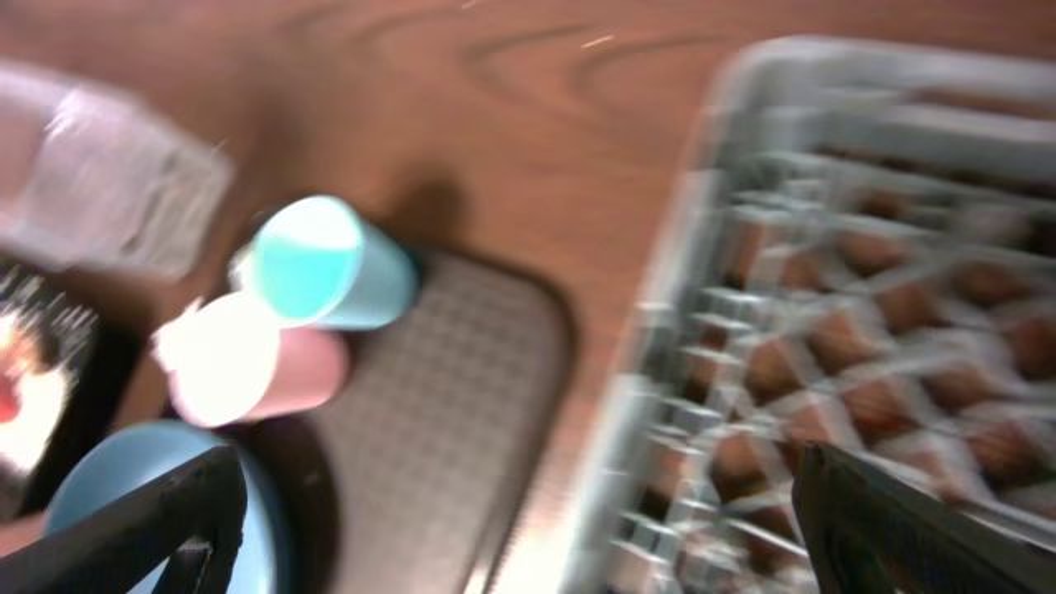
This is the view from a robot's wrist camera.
Measured across, the light blue cup at pixel column 353, row 278 comes to 9.6 centimeters.
The pink cup at pixel column 254, row 370 sits 31.5 centimeters from the camera.
A straight line from the pink cup at pixel column 254, row 370 to the light blue cup at pixel column 353, row 278 would be 8.3 centimeters long.
